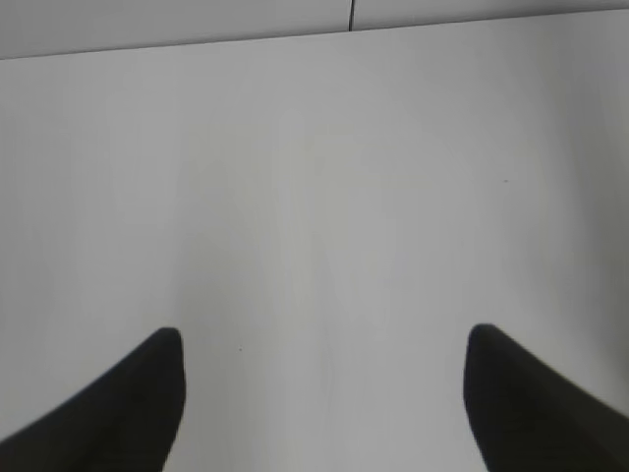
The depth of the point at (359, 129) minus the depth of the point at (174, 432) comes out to 335 mm.
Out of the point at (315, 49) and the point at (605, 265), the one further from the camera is the point at (315, 49).
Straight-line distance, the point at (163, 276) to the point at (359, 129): 216 mm.
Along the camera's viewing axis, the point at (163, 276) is 398 mm out.
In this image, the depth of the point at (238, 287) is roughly 395 mm.
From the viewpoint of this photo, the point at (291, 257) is 404 mm away.
